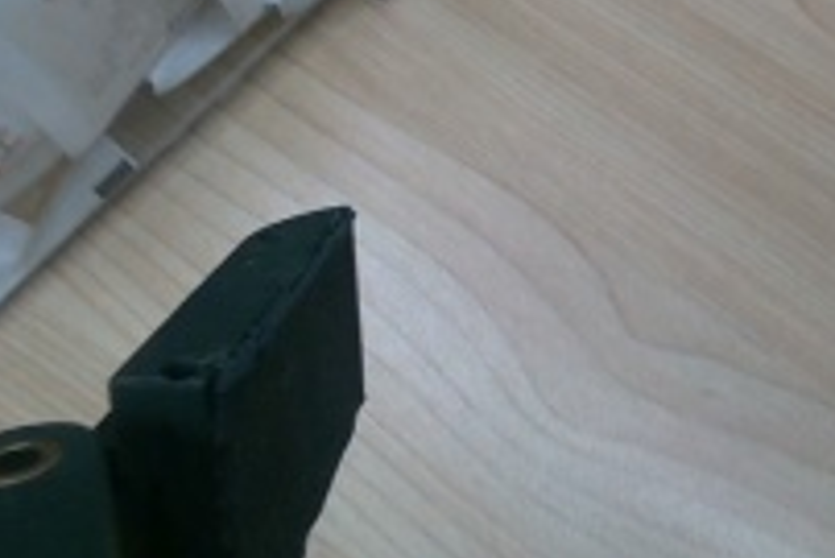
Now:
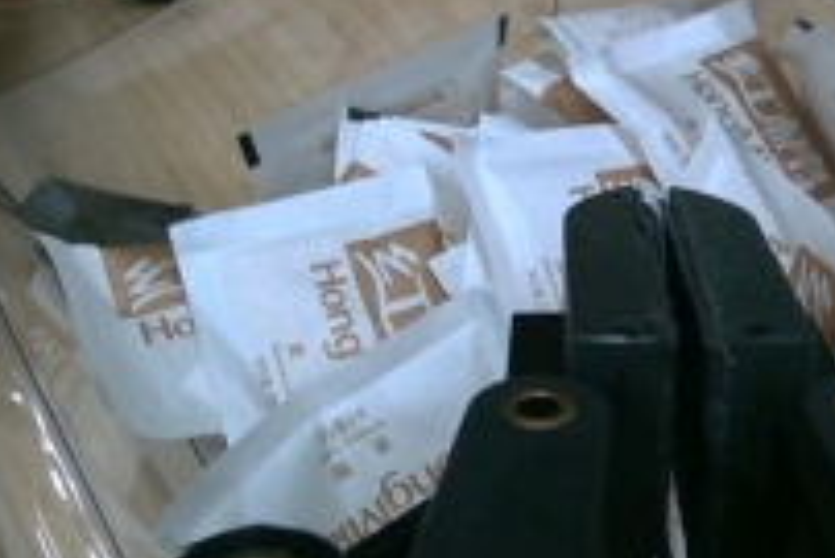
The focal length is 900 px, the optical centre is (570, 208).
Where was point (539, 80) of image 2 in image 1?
out of view
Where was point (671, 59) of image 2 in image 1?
out of view
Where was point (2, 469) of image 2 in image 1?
out of view
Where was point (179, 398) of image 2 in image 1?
out of view
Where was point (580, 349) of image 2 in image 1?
on the gripper
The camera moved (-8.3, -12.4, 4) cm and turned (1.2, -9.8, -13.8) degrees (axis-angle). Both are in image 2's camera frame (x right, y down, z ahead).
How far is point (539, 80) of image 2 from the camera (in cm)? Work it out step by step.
Same point in image 1: out of view, so can't triangulate
Depth by eye ~ 21.2 cm
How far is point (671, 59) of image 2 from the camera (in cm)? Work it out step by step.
Same point in image 1: out of view, so can't triangulate
Depth by eye ~ 20.6 cm
